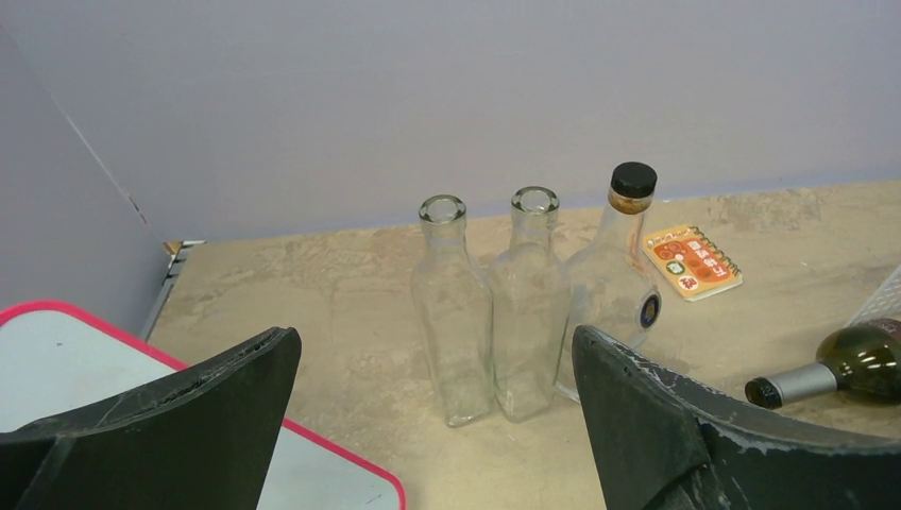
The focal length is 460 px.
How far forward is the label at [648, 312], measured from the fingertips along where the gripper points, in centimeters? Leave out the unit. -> 13.2
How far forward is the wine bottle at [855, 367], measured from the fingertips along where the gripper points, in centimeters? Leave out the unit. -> 11.6
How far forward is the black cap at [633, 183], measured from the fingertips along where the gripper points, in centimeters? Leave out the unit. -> 15.6
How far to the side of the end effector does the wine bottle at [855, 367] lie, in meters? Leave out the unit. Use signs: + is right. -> +0.358
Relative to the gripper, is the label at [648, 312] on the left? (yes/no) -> No
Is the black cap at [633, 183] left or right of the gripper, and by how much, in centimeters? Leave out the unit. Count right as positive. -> +12.4
